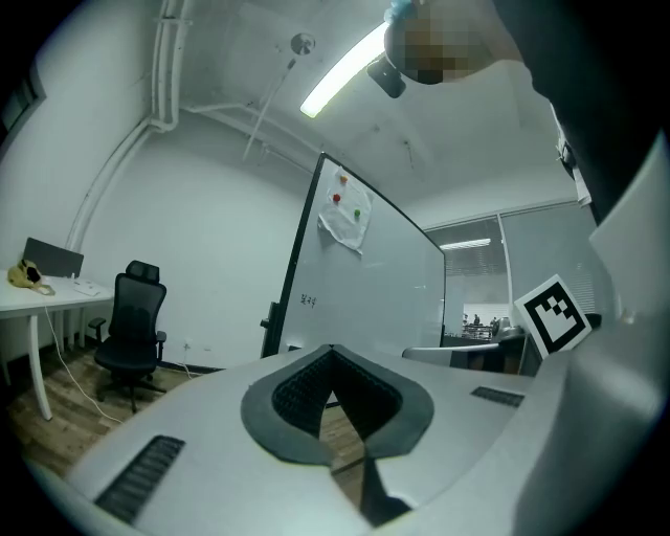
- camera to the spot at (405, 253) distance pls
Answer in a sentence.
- That's 77.2 cm.
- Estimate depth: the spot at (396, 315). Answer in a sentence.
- I'd say 67.2 cm.
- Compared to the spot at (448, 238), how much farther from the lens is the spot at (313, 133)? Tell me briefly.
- 30.8 cm more distance.
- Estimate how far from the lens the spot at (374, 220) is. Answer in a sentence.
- I'd say 64.9 cm.
